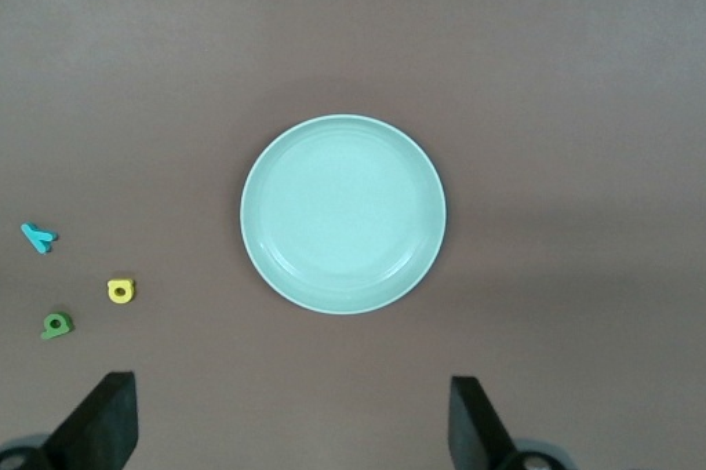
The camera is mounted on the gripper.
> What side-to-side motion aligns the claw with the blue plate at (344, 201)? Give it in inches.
1.0 inches right
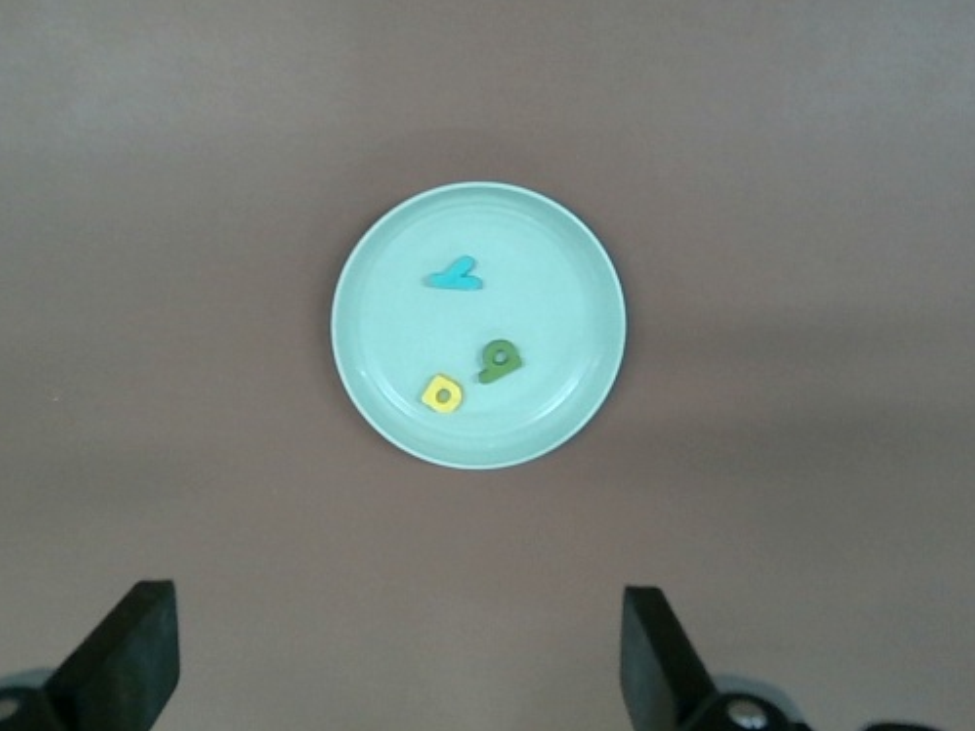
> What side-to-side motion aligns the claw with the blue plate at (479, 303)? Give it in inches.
1.2 inches right
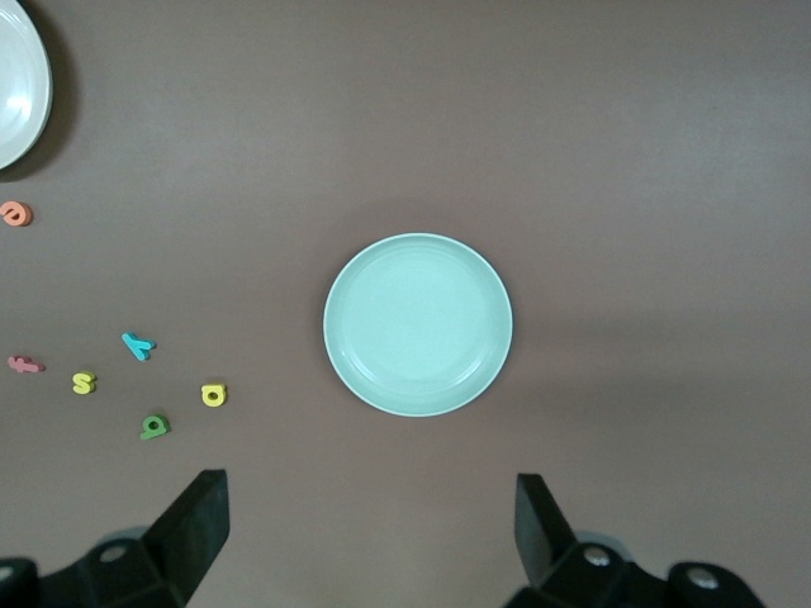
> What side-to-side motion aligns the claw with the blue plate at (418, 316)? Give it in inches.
1.0 inches right
